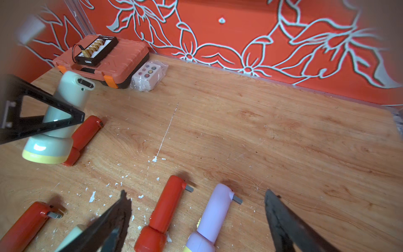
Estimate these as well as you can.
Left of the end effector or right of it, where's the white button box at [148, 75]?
Left.
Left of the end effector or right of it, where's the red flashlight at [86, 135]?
Left.
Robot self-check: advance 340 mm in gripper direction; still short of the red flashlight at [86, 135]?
No.
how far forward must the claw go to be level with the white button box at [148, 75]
40.6 cm.
